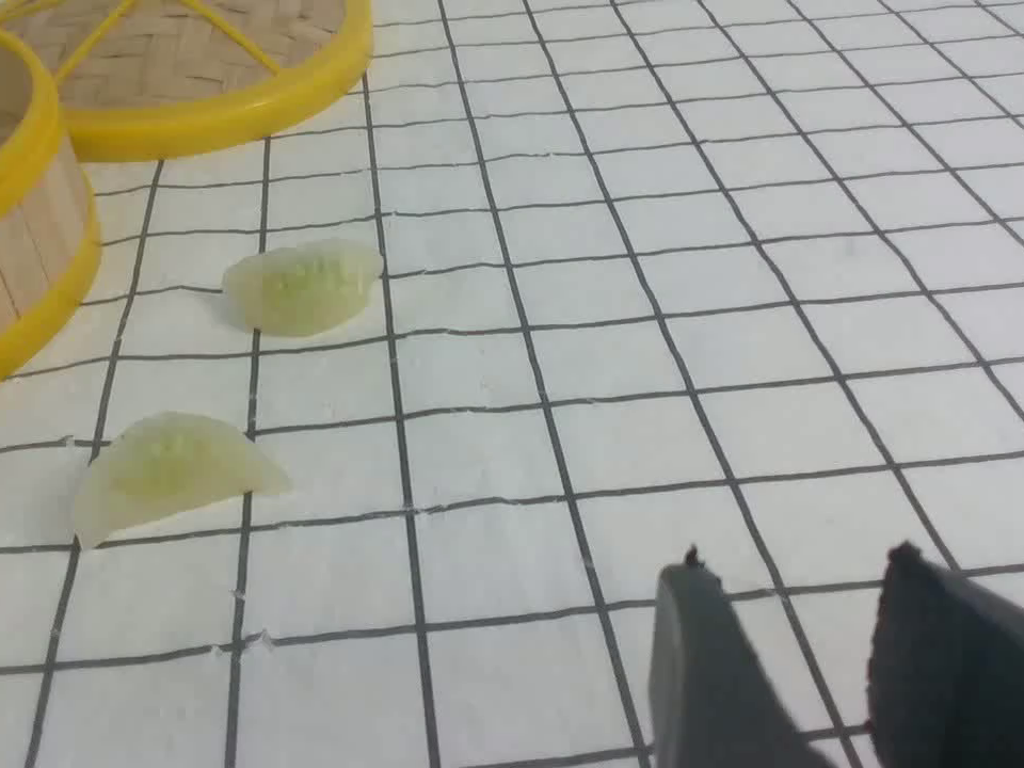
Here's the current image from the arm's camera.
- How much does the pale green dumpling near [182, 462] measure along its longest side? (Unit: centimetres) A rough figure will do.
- 5 cm
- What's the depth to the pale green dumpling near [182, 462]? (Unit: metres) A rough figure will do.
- 0.29 m
